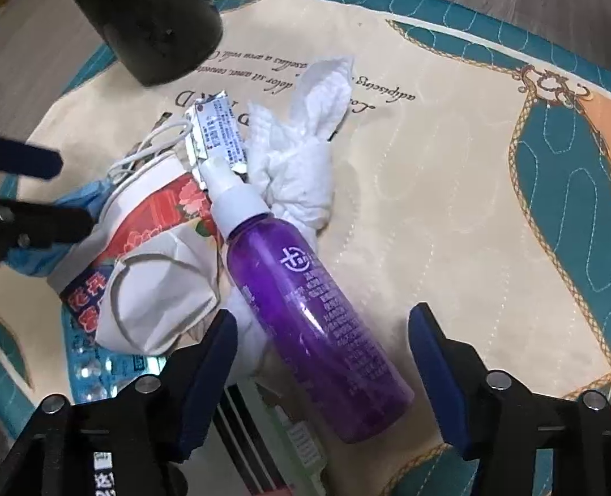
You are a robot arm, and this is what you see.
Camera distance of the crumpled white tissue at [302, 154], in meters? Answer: 0.144
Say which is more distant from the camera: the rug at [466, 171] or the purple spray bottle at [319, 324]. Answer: rug
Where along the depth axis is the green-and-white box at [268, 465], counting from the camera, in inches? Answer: 4.3
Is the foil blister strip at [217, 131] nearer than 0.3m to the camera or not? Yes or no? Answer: yes
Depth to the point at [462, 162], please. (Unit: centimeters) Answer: 15.5
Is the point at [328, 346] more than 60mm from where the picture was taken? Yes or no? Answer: yes
